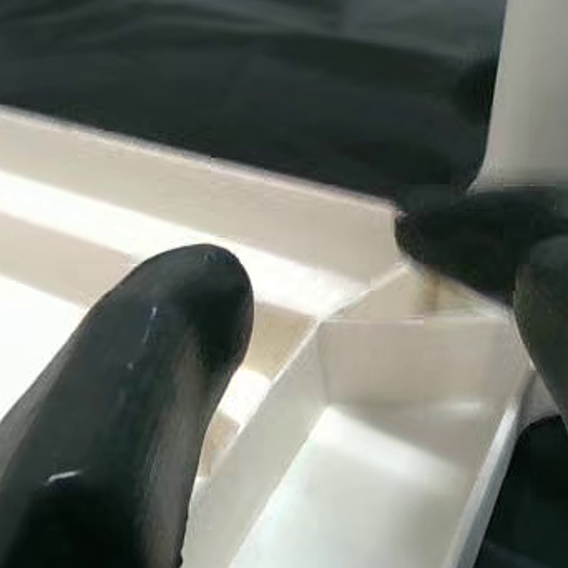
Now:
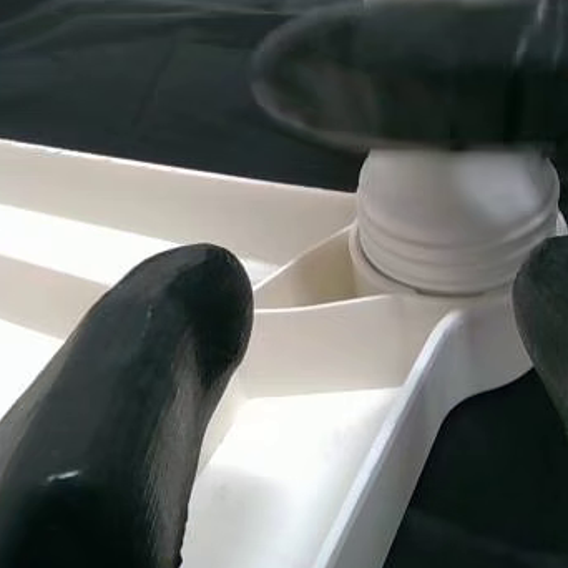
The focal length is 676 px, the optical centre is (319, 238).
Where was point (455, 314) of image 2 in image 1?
hidden
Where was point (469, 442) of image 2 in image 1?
[548, 467]
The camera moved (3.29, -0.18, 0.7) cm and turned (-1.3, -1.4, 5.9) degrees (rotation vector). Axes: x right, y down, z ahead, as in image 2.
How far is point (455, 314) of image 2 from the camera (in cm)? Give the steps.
In image 1: hidden, so can't triangulate
Depth ≈ 15.4 cm
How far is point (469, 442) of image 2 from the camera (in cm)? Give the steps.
In image 1: (548, 467)
Lens distortion: small
Corrected for the turn = (548, 467) rotated by (1.3, 1.4, -5.9) degrees = (587, 426)
Parallax in x = 587 - 469 = 118 px
Pixels from centre = 587 - 319 = 268 px
Depth = (focal length × move right - pixels from centre × move ahead) / parallax = (676 × 3.29 - 268 × 0.7) / 118 = (2224.04 - 187.6) / 118 = 2036.44 / 118 = 17.3 cm
